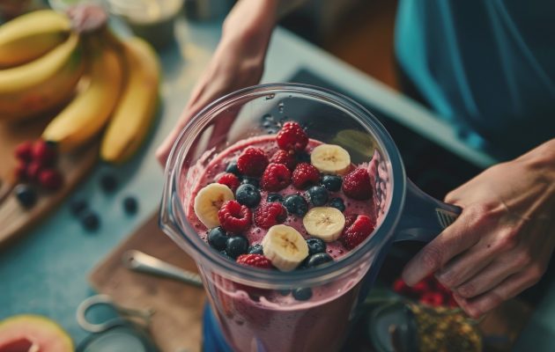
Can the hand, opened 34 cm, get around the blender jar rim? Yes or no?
Yes
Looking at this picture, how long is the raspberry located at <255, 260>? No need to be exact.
About 2 cm
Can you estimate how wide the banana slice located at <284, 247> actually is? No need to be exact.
About 3 cm
